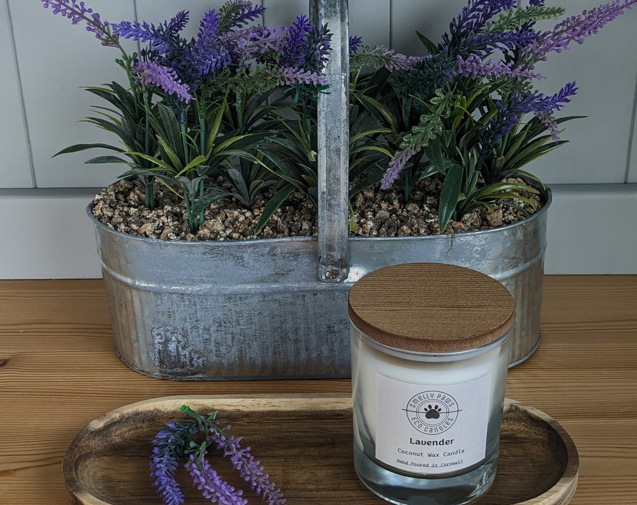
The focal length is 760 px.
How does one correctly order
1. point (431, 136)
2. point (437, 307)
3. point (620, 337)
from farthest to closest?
point (620, 337) → point (431, 136) → point (437, 307)

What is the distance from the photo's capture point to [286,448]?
519 mm

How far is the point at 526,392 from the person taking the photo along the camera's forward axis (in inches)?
23.0

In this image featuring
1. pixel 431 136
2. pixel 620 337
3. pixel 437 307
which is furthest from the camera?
pixel 620 337

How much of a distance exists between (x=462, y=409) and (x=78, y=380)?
329mm

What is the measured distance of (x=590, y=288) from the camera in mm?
738

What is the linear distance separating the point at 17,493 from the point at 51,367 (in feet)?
0.50

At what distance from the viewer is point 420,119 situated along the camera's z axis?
1.76ft

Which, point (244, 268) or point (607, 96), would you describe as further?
point (607, 96)

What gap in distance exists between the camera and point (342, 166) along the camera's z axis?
1.68 feet

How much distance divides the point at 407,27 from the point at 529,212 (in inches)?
8.5

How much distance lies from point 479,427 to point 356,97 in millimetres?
282

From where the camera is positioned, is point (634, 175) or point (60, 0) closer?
point (60, 0)

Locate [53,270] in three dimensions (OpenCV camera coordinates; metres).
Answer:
(-0.27, 0.02, 0.78)

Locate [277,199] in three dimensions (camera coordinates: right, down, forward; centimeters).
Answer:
(-3, -4, 57)

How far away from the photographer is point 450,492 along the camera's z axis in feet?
1.50

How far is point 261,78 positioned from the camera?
512 millimetres

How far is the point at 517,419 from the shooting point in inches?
20.8

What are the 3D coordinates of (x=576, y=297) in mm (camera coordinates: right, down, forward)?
(246, 43, 721)

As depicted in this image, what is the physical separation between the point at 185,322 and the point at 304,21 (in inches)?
9.5

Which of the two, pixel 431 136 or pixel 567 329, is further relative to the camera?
pixel 567 329

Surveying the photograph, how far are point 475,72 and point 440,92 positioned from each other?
30 millimetres

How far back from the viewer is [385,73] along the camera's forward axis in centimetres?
64
